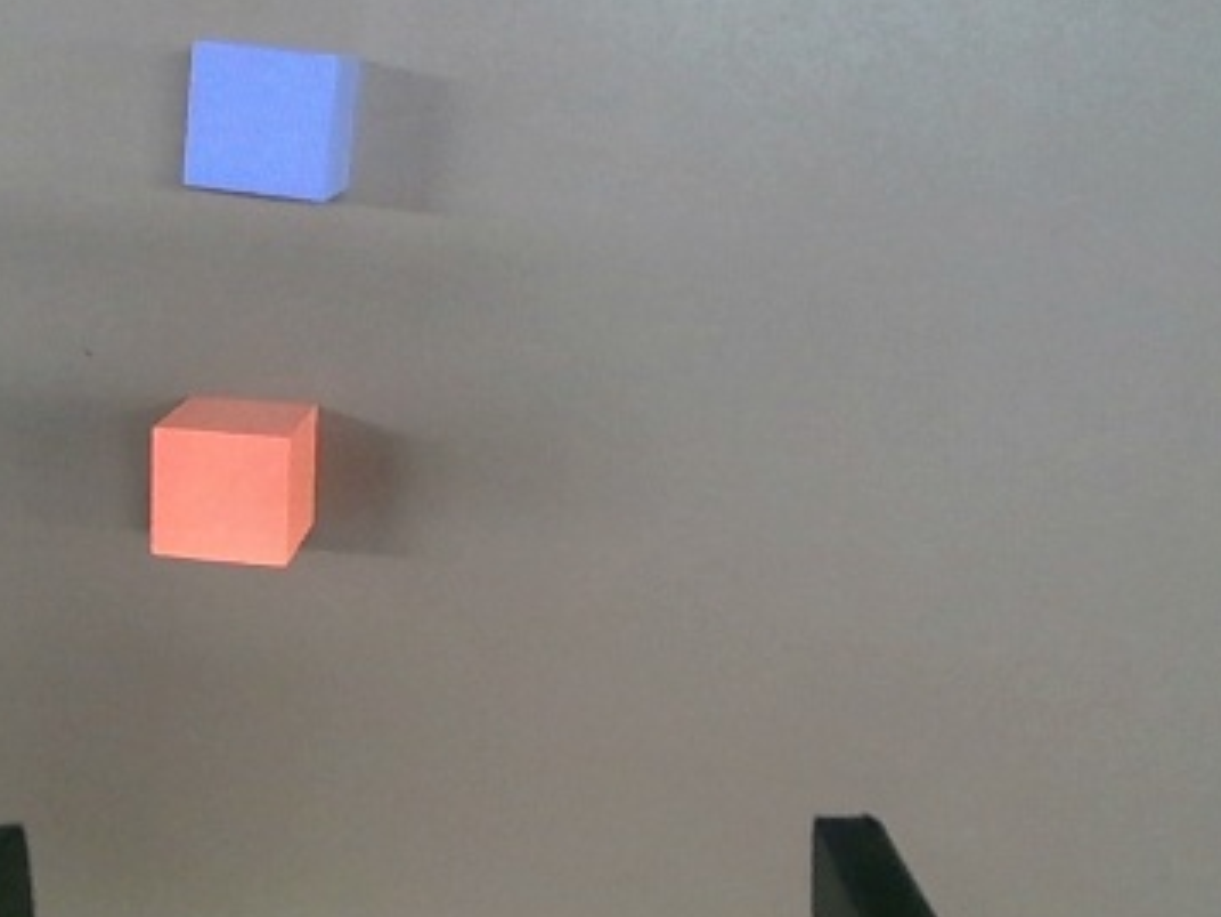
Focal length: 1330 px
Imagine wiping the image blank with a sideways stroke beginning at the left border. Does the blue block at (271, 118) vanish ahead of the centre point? Yes
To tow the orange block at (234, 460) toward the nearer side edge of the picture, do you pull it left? Yes
